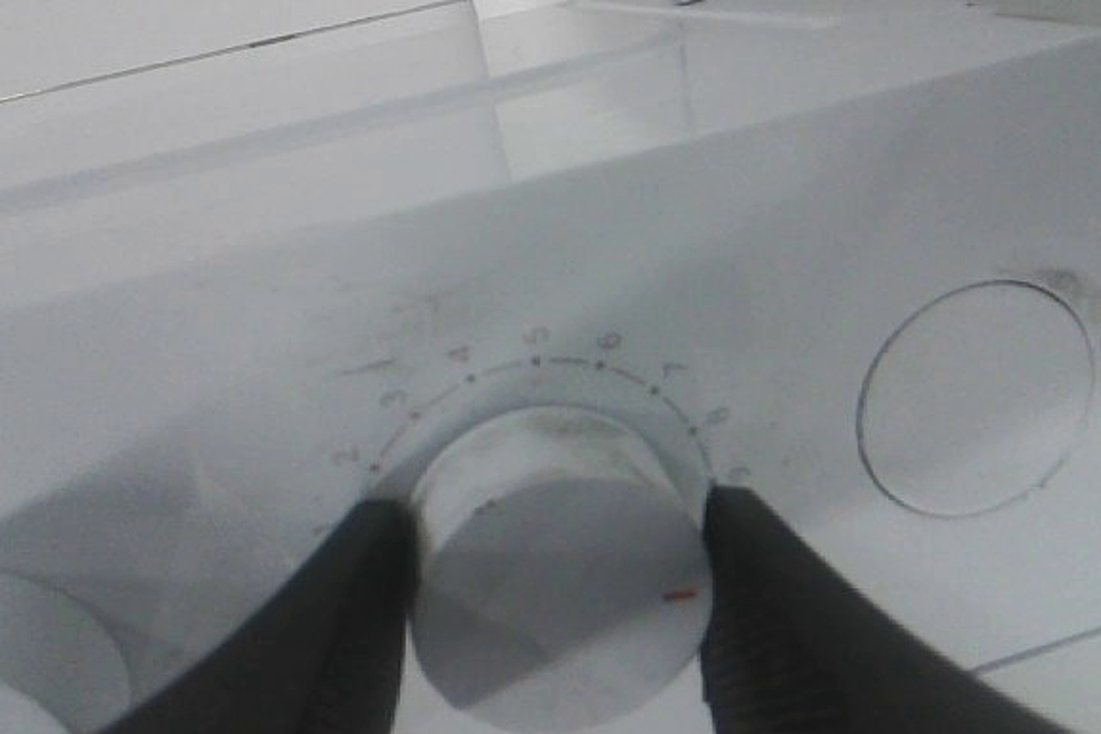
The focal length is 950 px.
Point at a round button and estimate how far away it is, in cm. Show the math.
Position in the image: (981, 386)
Opposite edges: (862, 457), (1088, 343)
Size in the image = sqrt((1088 - 862)**2 + (457 - 343)**2) = 253 px
Real size ~ 3.4 cm
Depth = focal length * real size / size in the image = 950 * 3.4 / 253 = 12.8 cm
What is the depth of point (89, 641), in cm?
11.3
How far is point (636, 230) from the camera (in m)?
0.115
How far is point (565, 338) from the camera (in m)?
0.118
